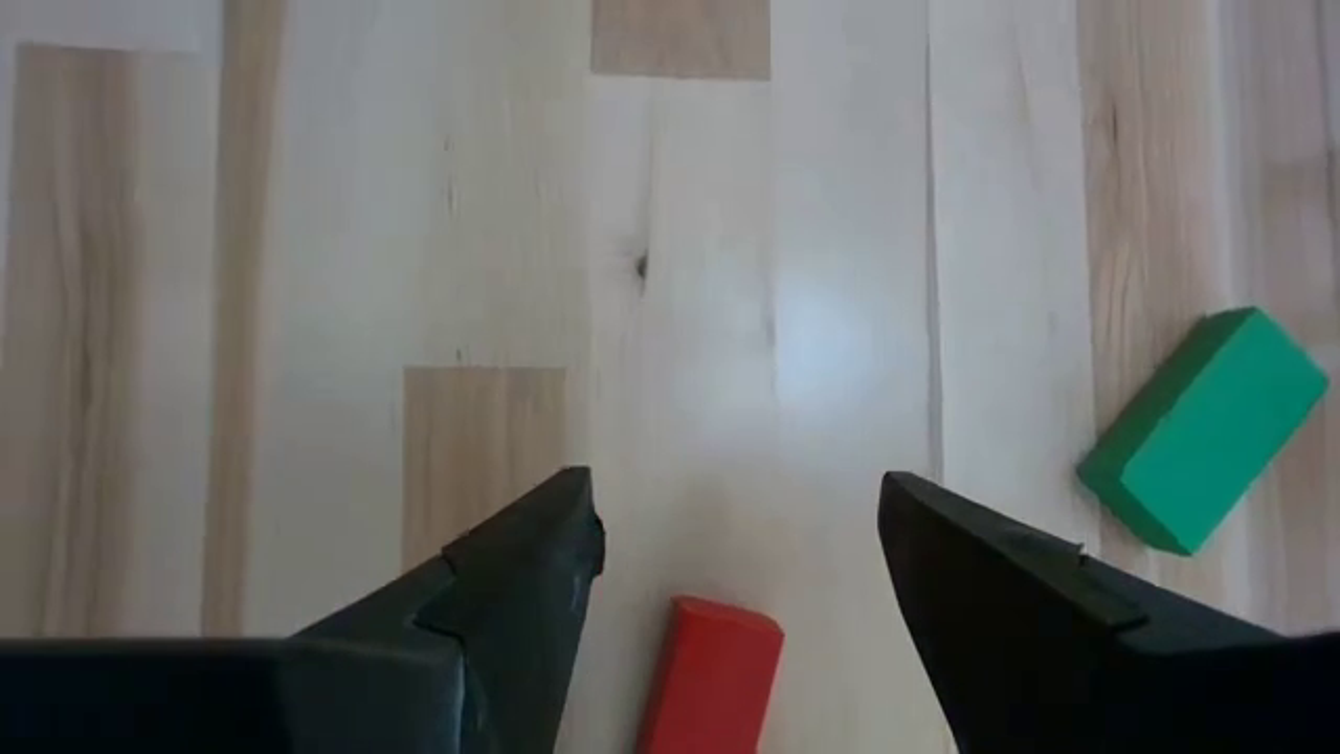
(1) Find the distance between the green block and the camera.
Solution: ~0.167 meters
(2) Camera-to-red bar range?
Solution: ~0.149 meters
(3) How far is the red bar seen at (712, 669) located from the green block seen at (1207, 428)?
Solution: ~0.135 meters
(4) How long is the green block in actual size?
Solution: ~0.063 meters
